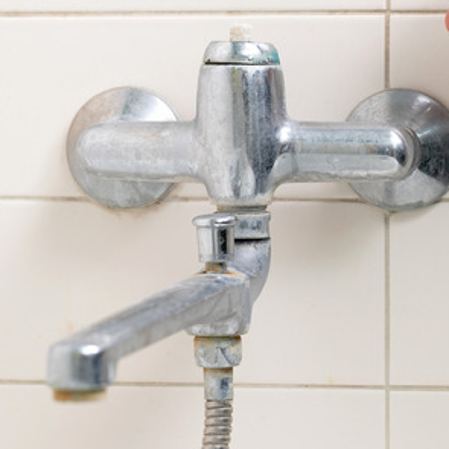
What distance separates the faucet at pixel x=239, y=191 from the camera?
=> 81.7 cm
